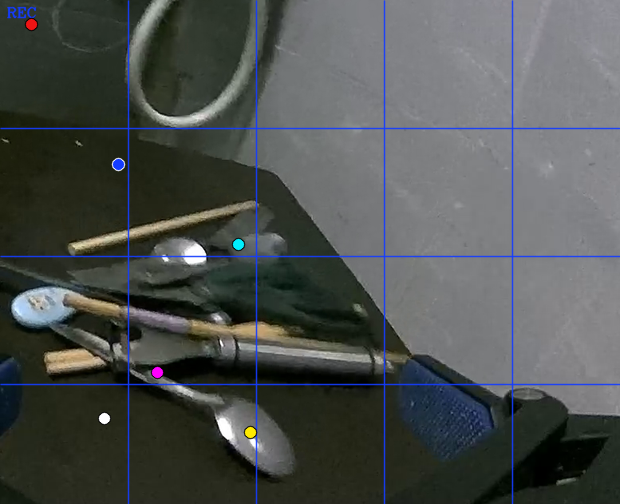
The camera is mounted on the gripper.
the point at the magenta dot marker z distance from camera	11.1 inches
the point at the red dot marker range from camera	41.1 inches
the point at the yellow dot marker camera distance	9.8 inches
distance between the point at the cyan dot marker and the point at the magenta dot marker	7.0 inches
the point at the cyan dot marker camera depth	17.5 inches
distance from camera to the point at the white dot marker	9.4 inches
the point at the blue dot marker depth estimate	21.4 inches
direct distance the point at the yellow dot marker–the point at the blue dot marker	14.7 inches
